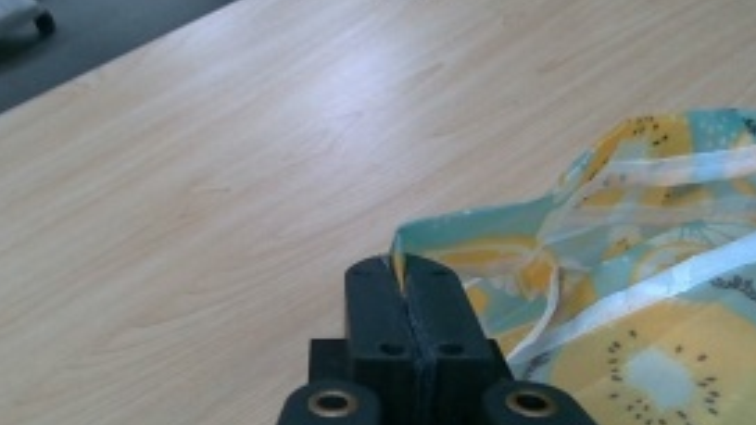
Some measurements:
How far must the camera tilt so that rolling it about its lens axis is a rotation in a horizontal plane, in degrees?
44

